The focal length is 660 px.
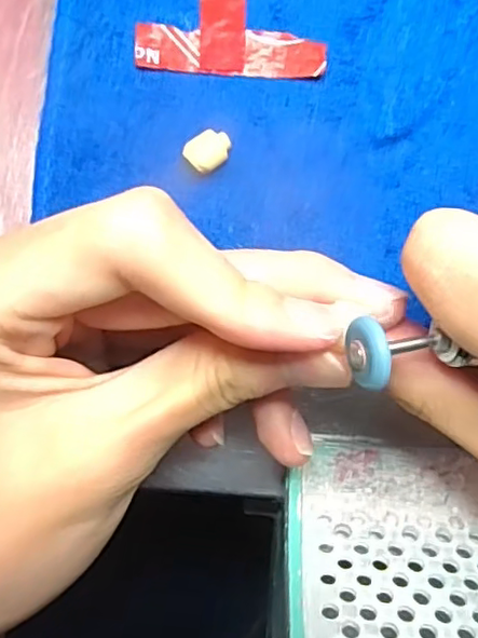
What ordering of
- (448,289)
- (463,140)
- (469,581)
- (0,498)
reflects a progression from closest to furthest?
(448,289) → (0,498) → (469,581) → (463,140)

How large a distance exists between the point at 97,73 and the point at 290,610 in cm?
16.8

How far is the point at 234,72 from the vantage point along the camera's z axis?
21.0 cm

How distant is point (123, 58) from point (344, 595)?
173mm

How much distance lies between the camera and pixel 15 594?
0.485 ft

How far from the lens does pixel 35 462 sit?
0.142 metres

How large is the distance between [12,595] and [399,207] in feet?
0.500

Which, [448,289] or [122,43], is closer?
[448,289]

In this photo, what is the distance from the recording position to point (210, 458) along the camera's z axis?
221 millimetres

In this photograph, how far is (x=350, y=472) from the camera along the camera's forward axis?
0.638 feet

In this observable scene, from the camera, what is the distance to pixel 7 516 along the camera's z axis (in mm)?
142

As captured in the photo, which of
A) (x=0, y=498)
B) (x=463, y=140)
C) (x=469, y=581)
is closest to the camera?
(x=0, y=498)

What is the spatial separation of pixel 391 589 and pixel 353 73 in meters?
0.155

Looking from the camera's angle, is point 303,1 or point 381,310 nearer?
point 381,310

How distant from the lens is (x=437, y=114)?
0.680 feet

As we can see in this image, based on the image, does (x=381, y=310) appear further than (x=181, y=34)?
No

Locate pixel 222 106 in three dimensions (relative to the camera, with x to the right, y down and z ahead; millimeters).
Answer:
(-5, -67, 210)

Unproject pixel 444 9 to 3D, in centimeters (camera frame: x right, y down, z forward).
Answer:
(6.6, -9.9, 20.9)

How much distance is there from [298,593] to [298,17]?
17.2 centimetres

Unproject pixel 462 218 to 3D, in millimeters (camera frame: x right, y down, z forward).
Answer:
(43, -19, 125)

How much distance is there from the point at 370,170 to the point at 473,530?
11.5cm

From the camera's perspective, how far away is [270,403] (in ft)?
0.549

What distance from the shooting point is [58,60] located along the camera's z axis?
209mm
